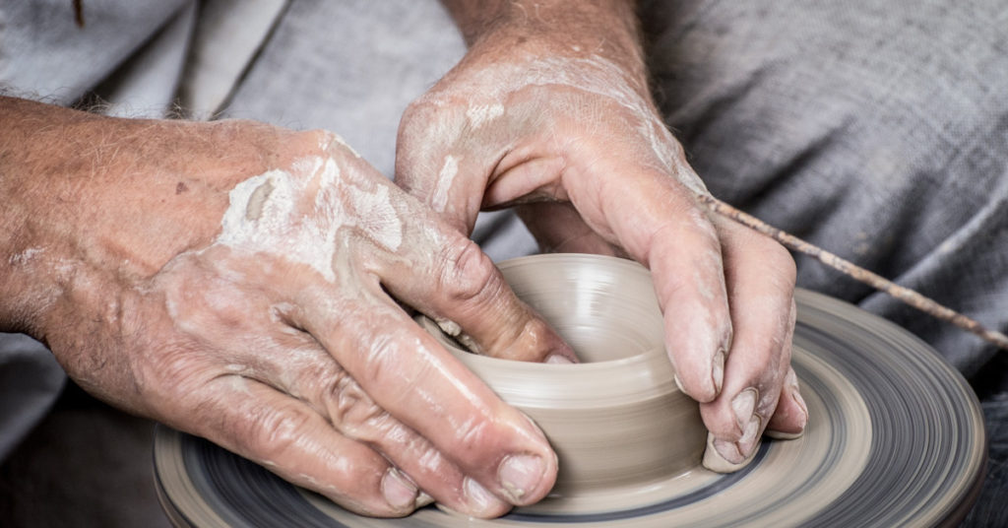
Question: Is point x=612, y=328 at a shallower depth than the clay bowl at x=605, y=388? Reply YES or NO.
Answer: NO.

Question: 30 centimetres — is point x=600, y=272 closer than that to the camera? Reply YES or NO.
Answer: NO.

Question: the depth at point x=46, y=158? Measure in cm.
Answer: 49.1 centimetres.

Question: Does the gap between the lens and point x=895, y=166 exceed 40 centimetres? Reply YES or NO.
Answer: YES.

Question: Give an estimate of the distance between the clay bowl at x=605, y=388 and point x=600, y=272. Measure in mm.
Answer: 92 millimetres.

